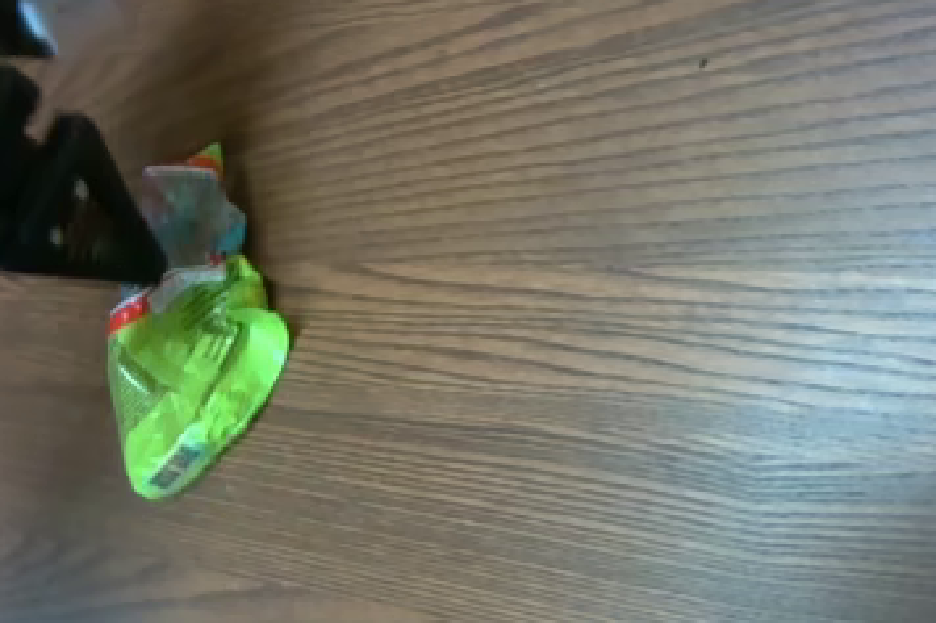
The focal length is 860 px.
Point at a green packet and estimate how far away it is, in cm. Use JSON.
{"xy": [198, 335], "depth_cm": 40.3}
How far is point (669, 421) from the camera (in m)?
0.35
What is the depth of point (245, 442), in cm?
44.5
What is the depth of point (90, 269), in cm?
34.9
